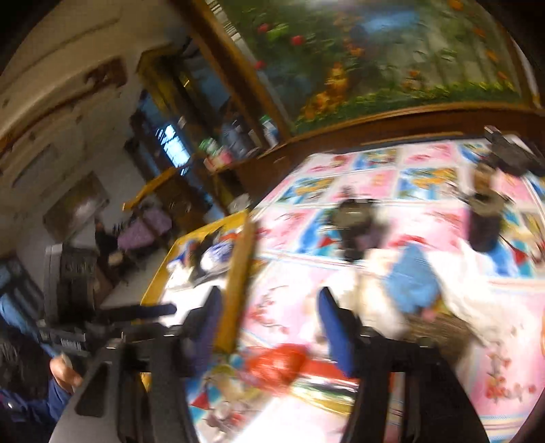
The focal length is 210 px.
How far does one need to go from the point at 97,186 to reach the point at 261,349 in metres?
5.34

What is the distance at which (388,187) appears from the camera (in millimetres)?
356

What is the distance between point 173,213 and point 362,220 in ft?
3.10

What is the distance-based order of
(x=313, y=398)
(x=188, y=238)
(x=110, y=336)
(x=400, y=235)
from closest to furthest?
(x=110, y=336), (x=313, y=398), (x=400, y=235), (x=188, y=238)

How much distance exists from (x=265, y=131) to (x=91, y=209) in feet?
14.62

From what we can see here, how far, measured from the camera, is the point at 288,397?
0.16 m

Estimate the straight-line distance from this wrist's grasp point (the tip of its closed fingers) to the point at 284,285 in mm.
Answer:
175

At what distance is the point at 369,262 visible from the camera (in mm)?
219

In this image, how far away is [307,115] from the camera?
51.49 inches

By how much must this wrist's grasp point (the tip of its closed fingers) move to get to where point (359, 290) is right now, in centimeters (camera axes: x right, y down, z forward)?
(8.2, 1.4, 4.5)

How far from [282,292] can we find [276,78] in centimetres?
154.3

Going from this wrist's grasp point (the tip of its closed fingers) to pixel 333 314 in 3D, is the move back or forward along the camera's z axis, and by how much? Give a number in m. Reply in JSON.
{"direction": "back", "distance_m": 0.038}

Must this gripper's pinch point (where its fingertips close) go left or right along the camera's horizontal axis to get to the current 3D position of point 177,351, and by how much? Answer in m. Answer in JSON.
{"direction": "left", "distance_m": 0.037}

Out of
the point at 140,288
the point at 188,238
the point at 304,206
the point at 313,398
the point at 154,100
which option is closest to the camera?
the point at 313,398

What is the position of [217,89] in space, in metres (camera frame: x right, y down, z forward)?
(-0.616, -1.746, 1.998)

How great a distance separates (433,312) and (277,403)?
16.6 centimetres

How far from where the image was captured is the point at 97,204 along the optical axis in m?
3.58

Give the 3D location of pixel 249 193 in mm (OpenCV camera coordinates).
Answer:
(-188, -402, 1971)

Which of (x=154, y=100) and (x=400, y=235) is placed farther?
(x=154, y=100)

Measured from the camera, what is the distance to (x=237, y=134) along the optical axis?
5.442ft

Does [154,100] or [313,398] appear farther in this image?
[154,100]

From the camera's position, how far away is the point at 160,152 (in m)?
3.32

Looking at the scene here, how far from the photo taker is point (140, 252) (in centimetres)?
342.3

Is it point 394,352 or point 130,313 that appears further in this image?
point 130,313

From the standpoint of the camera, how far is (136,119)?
2.87 m

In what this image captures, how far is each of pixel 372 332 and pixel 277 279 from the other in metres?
0.25

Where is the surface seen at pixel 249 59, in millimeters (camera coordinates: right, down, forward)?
(-150, -1341, 1175)
